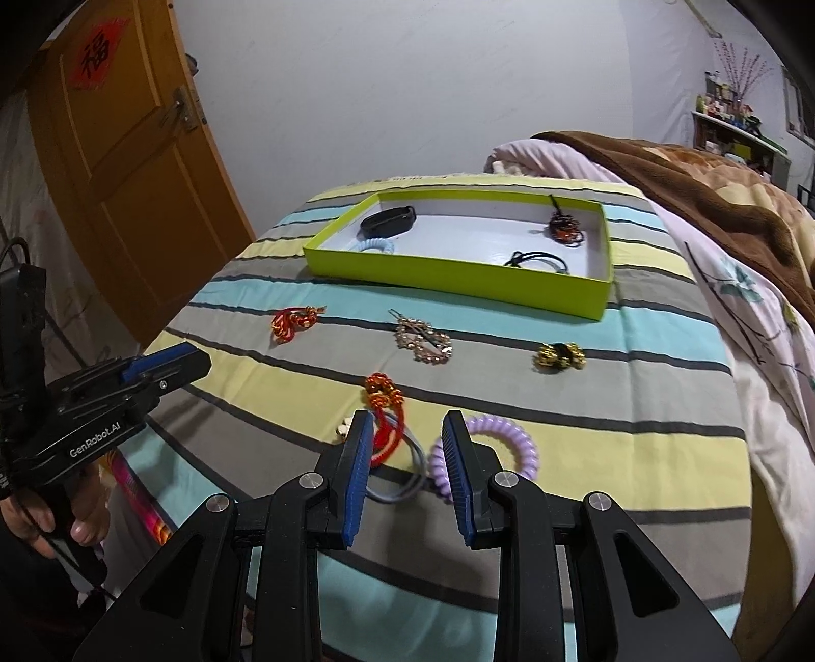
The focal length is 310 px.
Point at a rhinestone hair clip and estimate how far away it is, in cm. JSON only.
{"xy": [424, 341], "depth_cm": 21.7}
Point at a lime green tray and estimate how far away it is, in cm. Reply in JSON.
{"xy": [459, 274], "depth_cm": 22.8}
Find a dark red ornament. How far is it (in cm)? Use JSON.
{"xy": [563, 227], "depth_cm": 26.7}
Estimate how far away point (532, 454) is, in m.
0.140
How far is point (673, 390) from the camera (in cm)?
13.9
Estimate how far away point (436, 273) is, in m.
0.237
